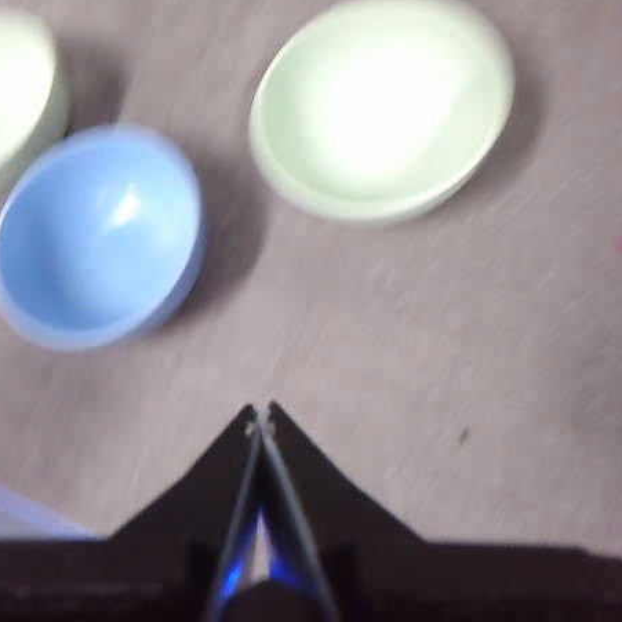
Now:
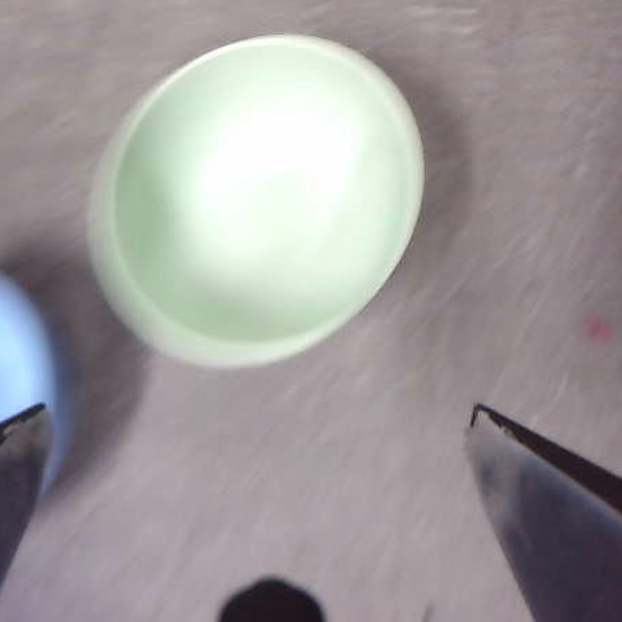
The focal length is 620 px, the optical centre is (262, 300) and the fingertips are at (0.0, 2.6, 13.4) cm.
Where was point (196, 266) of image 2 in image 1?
[319, 162]
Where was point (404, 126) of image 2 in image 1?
[495, 70]
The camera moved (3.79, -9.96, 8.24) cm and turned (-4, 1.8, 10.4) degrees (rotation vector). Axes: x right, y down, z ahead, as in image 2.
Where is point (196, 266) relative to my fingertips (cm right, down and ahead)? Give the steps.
Same point in image 1: (319, 162)
Lens distortion: small
Corrected for the turn = (319, 162) rotated by (4, -1.8, -10.4) degrees = (270, 110)
Parallax in y = 110 - 266 = -156 px
Pixels from centre = 110 - 300 = -190 px
Depth = (focal length * move down - pixels from centre * move ahead) / parallax = (620 * (-9.96) - (-190) * 8.24) / (-156) = (-6175.2 - (-1565.6)) / (-156) = -4609.6 / (-156) = 29.5 cm
Right of the camera = (x - centre x) * depth / focal length = (196 - 262) * 29.5 / 620 = -3.1 cm
Down from the camera = (y - centre y) * depth / focal length = (266 - 300) * 29.5 / 620 = -1.6 cm
From the fingertips = (right, down, depth) - fingertips = (-3.1, -1.6, 29.5) - (0.0, 2.6, 13.4) = (-3.1, -4.2, 16.1) cm
Between the fingers? no
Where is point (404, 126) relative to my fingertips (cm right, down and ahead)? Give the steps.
Same point in image 1: (495, 70)
Lens distortion: small
Corrected for the turn = (495, 70) rotated by (4, -1.8, -10.4) degrees = (430, -16)
Parallax in y = -16 - 126 = -142 px
Pixels from centre = -16 - 300 = -316 px
Depth = (focal length * move down - pixels from centre * move ahead) / parallax = (620 * (-9.96) - (-316) * 8.24) / (-142) = (-6175.2 - (-2603.84)) / (-142) = -3571.36 / (-142) = 25.2 cm
Right of the camera = (x - centre x) * depth / focal length = (404 - 262) * 25.2 / 620 = 5.8 cm
Down from the camera = (y - centre y) * depth / focal length = (126 - 300) * 25.2 / 620 = -7.1 cm
From the fingertips = (right, down, depth) - fingertips = (5.8, -7.1, 25.2) - (0.0, 2.6, 13.4) = (5.8, -9.7, 11.8) cm
Between the fingers? no
